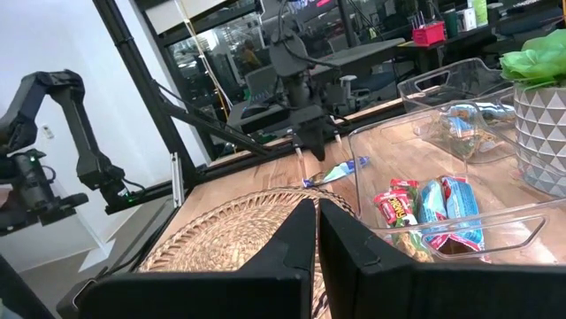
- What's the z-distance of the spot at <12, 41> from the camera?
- 2476 millimetres.
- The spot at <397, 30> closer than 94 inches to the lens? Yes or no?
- No
